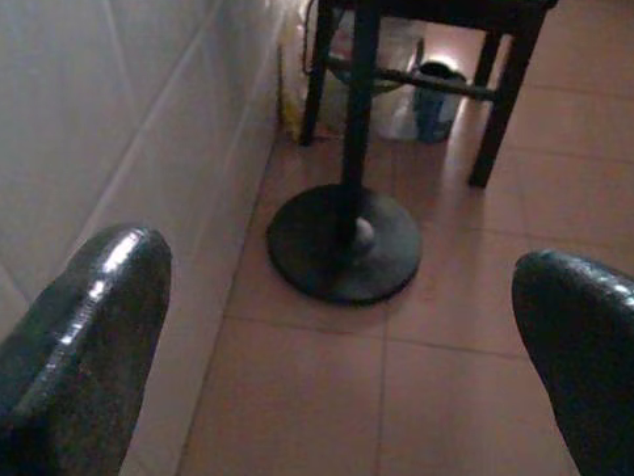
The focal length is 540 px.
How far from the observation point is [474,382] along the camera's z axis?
0.843 metres

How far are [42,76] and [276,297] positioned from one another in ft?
2.094

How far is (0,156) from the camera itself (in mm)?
282

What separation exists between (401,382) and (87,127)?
0.631 meters

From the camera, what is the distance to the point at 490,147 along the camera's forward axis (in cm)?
100.0

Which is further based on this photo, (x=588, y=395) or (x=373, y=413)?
(x=373, y=413)

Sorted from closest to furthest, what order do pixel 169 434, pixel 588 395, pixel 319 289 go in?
1. pixel 588 395
2. pixel 169 434
3. pixel 319 289

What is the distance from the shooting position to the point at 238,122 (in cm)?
79.2

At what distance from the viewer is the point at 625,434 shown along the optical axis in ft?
0.236

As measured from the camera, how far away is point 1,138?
28.1 cm

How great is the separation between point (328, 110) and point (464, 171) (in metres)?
0.306

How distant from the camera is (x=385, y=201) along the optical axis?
1009 millimetres

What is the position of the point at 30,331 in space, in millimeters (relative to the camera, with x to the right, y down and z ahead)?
(-35, 11, 65)

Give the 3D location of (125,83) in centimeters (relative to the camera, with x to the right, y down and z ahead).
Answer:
(-14.8, -12.0, 40.6)

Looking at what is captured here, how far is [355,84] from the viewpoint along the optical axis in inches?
29.06

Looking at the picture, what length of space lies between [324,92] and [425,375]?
1.866 ft

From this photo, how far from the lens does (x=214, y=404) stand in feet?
2.632

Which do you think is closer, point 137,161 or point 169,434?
point 137,161

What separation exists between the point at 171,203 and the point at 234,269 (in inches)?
15.20

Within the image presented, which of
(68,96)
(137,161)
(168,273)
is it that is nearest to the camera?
(168,273)

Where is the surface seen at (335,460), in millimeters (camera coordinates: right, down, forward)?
(26, 320, 771)

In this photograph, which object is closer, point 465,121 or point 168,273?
point 168,273

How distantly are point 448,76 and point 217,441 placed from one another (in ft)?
2.714
